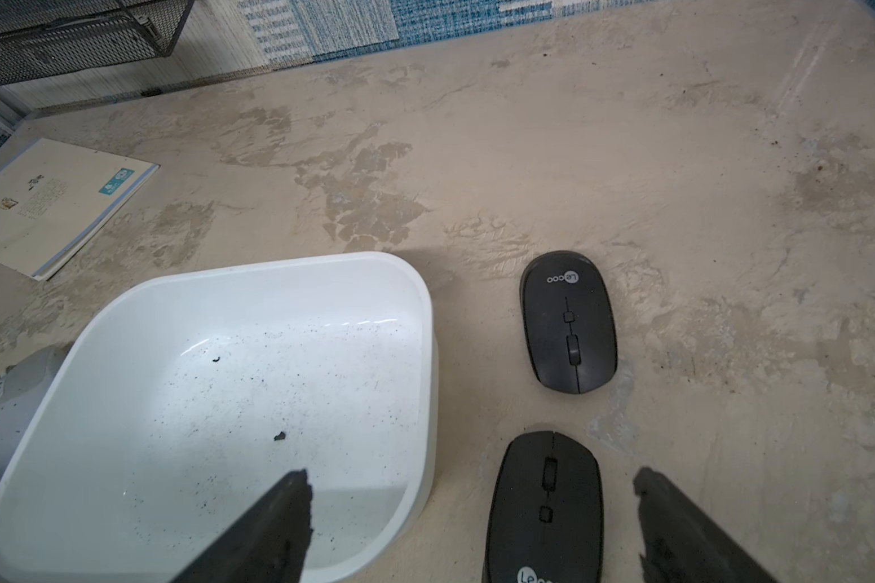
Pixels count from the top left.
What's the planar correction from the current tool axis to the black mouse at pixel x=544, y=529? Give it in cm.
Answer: Right 3.6 cm, then down 10.5 cm
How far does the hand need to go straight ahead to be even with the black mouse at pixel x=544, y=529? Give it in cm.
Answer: Around 5.8 cm
